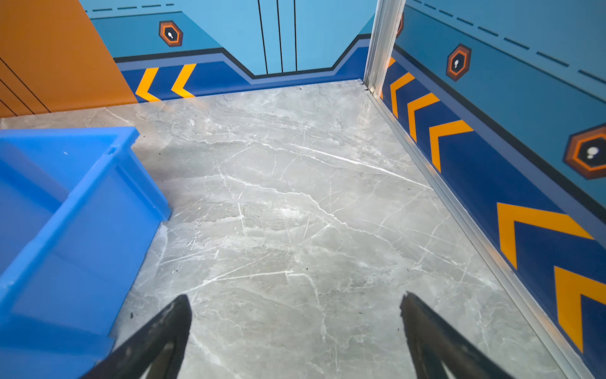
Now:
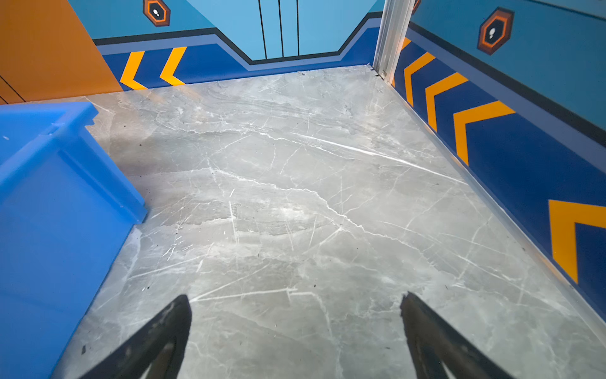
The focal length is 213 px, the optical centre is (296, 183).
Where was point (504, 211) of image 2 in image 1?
[466, 211]
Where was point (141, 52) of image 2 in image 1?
[155, 68]
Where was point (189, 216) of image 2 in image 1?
[206, 215]
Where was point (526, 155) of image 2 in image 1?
[482, 166]
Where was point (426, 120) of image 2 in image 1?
[408, 131]
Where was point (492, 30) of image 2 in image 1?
[456, 61]
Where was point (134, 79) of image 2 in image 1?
[148, 91]
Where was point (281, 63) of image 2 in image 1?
[280, 77]
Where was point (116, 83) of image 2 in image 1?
[132, 96]
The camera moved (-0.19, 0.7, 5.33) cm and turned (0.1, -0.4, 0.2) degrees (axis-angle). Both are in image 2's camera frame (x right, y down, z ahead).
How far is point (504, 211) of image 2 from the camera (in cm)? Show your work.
Match in image 1: (466, 211)
Lens distortion: small
With the camera's turn undone = (466, 211) rotated by (-0.1, 0.4, -0.2) degrees = (469, 211)
Shift in x = 469 - 504 = -35 px
Pixels from centre = 469 - 296 = 173 px
Depth = (focal length * move right - pixels from centre * move ahead) / shift = (213 * (-0.19) - 173 * 5.33) / (-35) = (-40.47 - 922.09) / (-35) = -962.56 / (-35) = 27.5 cm
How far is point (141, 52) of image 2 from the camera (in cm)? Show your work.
Match in image 1: (155, 68)
Lens distortion: small, but non-square pixels can throw off triangulation
Depth ≈ 42.4 cm
